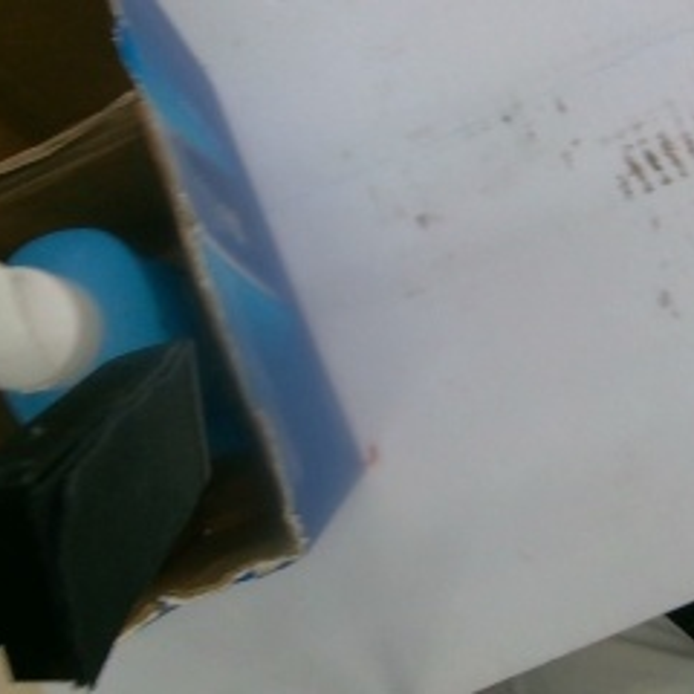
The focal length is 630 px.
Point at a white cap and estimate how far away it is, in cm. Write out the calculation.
Location: (27, 325)
Edges: (24, 267), (24, 391)
Apparent span = 391 - 267 = 124 px
Real span ≈ 3.3 cm
Distance = focal length · real span / apparent span = 630 · 3.3 / 124 = 16.8 cm
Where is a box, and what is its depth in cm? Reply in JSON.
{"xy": [1, 143], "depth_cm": 29.4}
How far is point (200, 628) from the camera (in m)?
0.352
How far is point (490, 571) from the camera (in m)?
0.352
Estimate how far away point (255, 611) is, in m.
0.352
